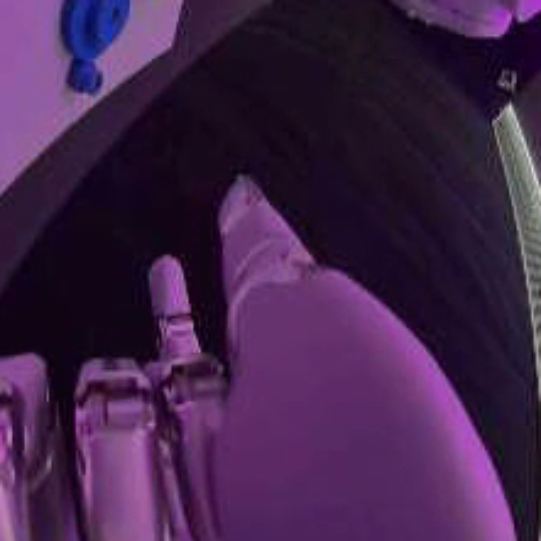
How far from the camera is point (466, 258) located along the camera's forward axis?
49.56 inches

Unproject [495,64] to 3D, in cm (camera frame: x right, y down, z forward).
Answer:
(176.3, -135.5, 211.7)

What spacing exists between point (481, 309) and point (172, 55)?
1.303 meters

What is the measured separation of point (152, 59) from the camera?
1.126ft

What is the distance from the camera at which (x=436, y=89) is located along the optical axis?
6.200ft

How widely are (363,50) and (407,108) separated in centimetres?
33.9

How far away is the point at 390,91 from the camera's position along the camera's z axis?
4.950 ft

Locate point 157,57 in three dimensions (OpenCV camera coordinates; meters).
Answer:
(-0.130, -0.206, 0.353)

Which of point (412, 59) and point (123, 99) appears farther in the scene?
point (412, 59)

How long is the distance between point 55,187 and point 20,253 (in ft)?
0.199

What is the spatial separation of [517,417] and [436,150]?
1.053 meters

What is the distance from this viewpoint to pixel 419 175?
1317 mm

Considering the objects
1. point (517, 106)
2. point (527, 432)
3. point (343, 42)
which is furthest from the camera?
point (517, 106)

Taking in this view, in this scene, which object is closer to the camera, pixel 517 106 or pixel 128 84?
pixel 128 84

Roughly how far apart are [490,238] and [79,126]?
1.744 metres

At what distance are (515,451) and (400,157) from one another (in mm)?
1053

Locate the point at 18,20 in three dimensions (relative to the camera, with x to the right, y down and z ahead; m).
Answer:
(-0.135, -0.116, 0.132)

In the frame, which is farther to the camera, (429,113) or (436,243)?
(429,113)

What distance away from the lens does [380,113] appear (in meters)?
1.362

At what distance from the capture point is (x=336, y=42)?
146.4cm

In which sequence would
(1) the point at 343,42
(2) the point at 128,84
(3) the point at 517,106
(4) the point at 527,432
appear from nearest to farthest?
(2) the point at 128,84
(4) the point at 527,432
(1) the point at 343,42
(3) the point at 517,106

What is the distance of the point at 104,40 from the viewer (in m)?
0.193

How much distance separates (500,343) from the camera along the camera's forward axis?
1.170m
